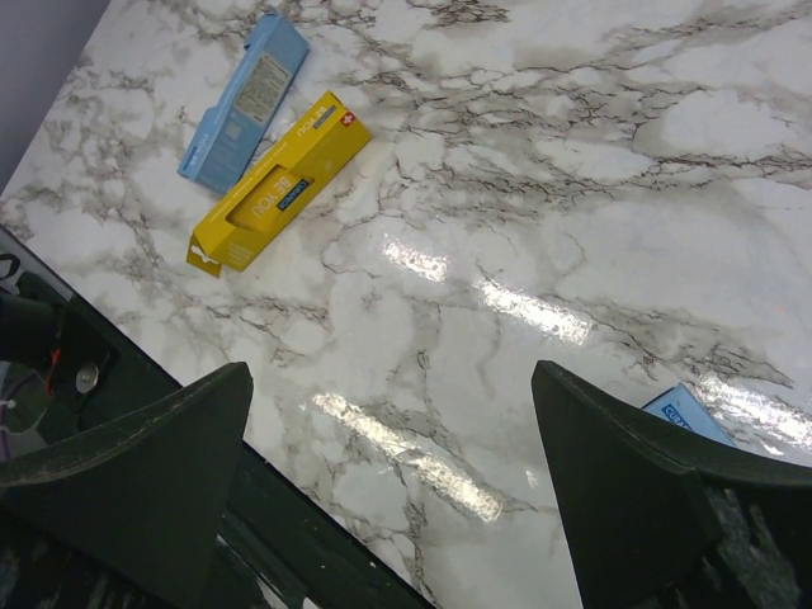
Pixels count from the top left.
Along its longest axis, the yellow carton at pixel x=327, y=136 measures 17.6 centimetres.
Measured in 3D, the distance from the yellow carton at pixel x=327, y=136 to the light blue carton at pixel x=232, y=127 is 10.8 centimetres.
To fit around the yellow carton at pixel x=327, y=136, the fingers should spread 4.9 centimetres.
